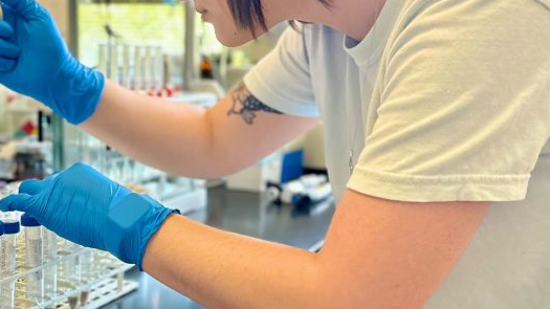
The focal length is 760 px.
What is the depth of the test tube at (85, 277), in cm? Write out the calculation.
Opposite edges: (87, 248), (84, 305)
Real span ≈ 7.2 cm
Apparent span = √((87 − 84)² + (305 − 248)²) = 57 px
Depth = focal length × real span ÷ apparent span = 760 × 7.2 ÷ 57 = 96.0 cm
